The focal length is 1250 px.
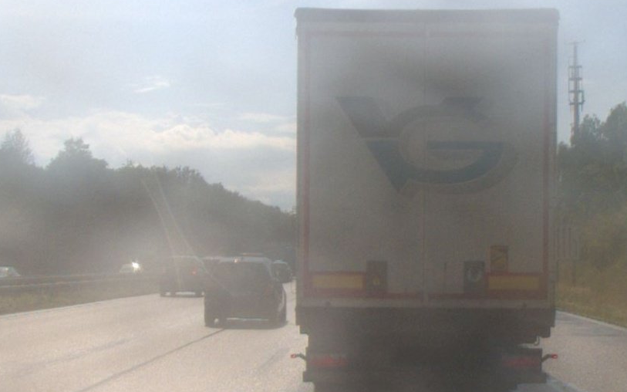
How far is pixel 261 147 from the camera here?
11.9 m

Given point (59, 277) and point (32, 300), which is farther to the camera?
point (59, 277)

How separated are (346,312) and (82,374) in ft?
18.9

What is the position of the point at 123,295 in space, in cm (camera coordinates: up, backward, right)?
(-376, -4975, -756)

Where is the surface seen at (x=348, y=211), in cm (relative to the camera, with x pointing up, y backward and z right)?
(-14, -1213, 34)

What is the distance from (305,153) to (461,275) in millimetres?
1915

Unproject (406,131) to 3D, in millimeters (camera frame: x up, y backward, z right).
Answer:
(592, -12063, 904)

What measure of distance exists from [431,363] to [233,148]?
2802 millimetres

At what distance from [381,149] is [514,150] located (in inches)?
50.6

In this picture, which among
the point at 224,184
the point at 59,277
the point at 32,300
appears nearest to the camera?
the point at 224,184

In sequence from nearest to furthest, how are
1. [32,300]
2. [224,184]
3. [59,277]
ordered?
[224,184], [32,300], [59,277]

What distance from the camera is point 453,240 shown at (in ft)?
40.1

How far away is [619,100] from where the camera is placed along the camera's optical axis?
11.8 metres

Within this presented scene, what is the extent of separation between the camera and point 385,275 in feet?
39.9

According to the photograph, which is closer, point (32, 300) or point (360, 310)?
point (360, 310)

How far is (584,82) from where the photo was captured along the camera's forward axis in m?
11.9

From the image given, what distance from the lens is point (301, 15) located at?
39.3 ft

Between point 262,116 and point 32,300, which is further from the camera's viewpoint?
point 32,300

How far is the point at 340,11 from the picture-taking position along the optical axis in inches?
481

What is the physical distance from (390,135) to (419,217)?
0.81 m

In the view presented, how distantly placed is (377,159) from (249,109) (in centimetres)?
131

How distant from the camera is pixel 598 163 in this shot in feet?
38.8

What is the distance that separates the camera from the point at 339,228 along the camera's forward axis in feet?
39.9
